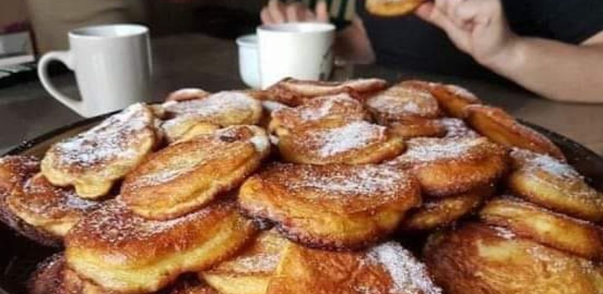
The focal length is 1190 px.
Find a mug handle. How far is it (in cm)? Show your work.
Pixel: (49, 84)
Opposite edges: (47, 53), (78, 113)
Span in the image = √((78 - 47)² + (113 - 53)²) = 68 px
Physical span ≈ 6.9 cm
Distance = focal length × physical span / span in the image = 1190 × 6.9 / 68 = 120.8 cm
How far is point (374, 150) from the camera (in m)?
0.805
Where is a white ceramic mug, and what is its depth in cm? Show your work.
Pixel: (104, 67)
Opposite edges: (44, 87), (150, 53)
Span in the image = √((150 - 44)² + (87 - 53)²) = 111 px
Physical span ≈ 11.3 cm
Distance = focal length × physical span / span in the image = 1190 × 11.3 / 111 = 121.1 cm
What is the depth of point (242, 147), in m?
0.780
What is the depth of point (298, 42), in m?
1.246
